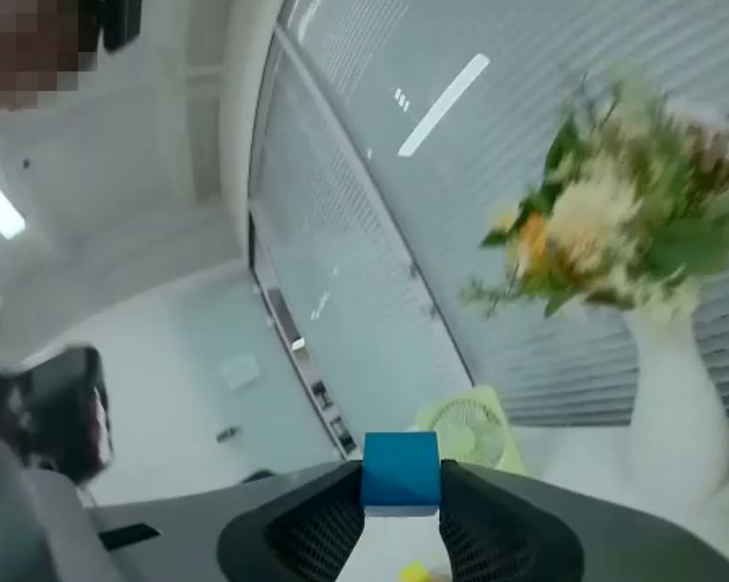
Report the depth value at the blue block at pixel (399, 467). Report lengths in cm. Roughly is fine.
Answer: 8 cm.
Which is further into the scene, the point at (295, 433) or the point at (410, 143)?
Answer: The point at (295, 433).
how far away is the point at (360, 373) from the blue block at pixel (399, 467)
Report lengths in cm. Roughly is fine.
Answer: 87 cm.
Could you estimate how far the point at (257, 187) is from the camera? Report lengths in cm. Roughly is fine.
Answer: 144 cm.
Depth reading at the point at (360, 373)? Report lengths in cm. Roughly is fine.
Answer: 92 cm.
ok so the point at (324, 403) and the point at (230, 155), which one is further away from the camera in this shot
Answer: The point at (324, 403).
